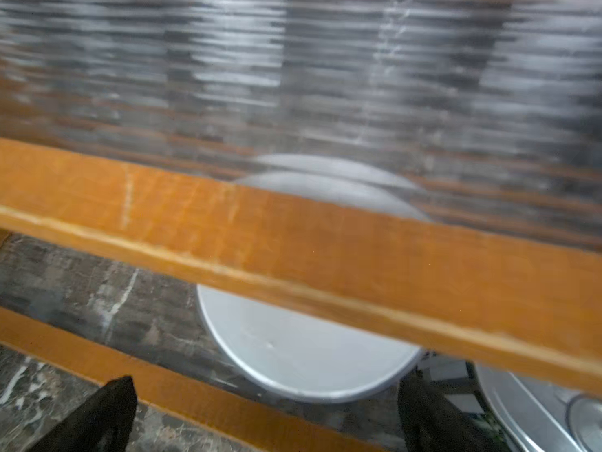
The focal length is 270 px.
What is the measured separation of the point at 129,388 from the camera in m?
0.08

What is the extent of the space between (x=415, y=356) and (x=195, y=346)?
155mm

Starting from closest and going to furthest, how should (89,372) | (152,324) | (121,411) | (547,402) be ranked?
(121,411), (547,402), (89,372), (152,324)

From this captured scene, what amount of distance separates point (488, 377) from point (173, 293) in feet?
0.63

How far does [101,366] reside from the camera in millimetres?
160

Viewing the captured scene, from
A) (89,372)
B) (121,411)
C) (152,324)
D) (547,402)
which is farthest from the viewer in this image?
(152,324)

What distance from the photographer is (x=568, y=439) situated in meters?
0.11

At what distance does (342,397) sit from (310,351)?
14mm

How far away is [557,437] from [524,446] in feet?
0.04

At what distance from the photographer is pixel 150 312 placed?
194mm

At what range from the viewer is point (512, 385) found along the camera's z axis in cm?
11.6

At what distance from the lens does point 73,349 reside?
164 millimetres

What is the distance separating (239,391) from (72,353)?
0.12m

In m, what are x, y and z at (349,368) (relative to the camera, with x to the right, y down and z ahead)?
(0.013, 0.038, 0.080)

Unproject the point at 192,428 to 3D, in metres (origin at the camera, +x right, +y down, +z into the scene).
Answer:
(-0.070, 0.121, 0.165)

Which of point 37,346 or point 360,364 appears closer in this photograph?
point 360,364

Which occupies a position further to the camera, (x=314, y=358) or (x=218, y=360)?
(x=218, y=360)

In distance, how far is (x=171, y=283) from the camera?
0.674 ft

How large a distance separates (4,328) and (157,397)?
5.13 inches

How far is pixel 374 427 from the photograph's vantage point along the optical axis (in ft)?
0.56

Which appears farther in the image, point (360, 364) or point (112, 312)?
point (112, 312)

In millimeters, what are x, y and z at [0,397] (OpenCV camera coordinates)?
(-213, 114, 162)

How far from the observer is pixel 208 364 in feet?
0.59
